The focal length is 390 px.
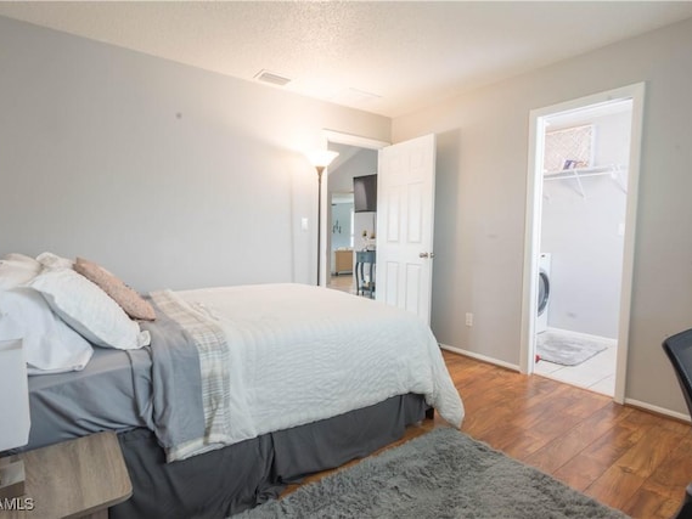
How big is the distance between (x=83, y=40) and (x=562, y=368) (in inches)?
171

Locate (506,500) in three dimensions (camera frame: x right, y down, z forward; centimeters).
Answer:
(67, 101, 166)

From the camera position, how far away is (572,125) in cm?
430

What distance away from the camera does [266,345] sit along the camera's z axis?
1.69 meters

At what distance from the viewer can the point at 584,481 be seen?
182 cm

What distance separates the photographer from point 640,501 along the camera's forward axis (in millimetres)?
1691

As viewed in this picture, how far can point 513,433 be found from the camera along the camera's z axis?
2240 mm

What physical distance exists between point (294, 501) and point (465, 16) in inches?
105

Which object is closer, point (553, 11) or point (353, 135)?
point (553, 11)

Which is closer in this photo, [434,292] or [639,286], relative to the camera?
[639,286]

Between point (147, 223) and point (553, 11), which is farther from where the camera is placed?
point (147, 223)

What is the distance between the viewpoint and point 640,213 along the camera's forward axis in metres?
2.56

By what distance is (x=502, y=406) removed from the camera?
8.50ft

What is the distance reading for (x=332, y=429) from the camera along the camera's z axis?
1.90m

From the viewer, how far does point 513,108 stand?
3.20 meters

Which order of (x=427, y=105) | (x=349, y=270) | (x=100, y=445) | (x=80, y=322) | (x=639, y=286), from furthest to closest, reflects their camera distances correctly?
(x=349, y=270)
(x=427, y=105)
(x=639, y=286)
(x=80, y=322)
(x=100, y=445)

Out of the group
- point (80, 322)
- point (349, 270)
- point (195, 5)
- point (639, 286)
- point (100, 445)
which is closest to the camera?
point (100, 445)

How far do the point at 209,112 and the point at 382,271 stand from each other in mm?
2253

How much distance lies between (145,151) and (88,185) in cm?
46

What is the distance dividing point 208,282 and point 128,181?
3.12ft

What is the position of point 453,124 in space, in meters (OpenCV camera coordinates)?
(0.99, -1.26, 3.66)

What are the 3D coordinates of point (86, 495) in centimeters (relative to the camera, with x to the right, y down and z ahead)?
(-65, 59, 97)

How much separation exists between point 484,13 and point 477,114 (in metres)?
1.27
